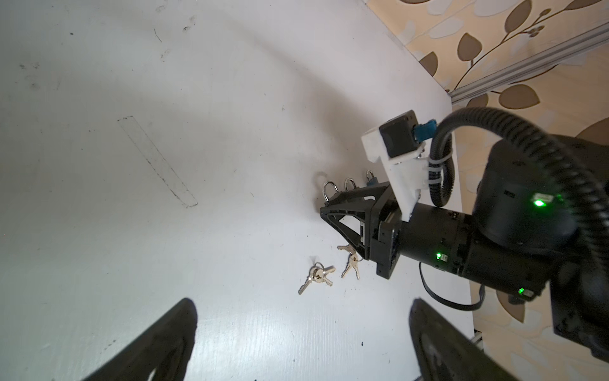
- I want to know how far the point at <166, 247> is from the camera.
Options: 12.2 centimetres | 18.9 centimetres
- 18.9 centimetres
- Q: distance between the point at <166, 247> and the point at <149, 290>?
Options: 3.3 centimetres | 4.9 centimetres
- 3.3 centimetres
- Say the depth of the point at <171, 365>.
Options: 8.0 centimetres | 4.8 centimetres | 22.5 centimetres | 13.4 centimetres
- 8.0 centimetres
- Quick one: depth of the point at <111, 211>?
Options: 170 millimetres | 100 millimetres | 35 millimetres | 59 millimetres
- 170 millimetres
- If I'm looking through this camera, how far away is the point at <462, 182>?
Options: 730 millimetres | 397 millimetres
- 730 millimetres
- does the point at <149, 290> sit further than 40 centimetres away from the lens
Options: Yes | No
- No
